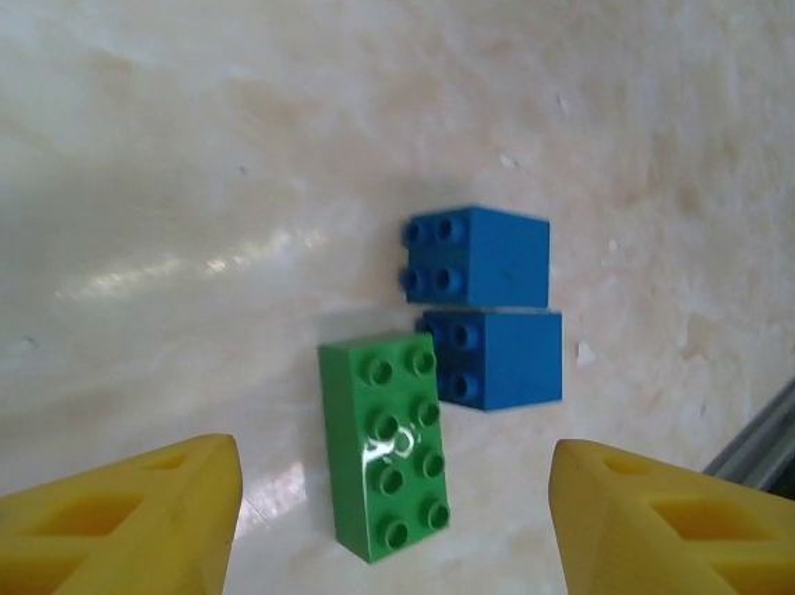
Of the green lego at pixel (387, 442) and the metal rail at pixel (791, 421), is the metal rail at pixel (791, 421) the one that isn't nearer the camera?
Yes
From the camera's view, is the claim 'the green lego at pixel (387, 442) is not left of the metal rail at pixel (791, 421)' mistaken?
Yes
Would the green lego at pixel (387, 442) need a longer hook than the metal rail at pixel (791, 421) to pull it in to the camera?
No
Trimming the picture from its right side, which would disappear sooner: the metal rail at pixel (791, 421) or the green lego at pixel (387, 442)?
The metal rail
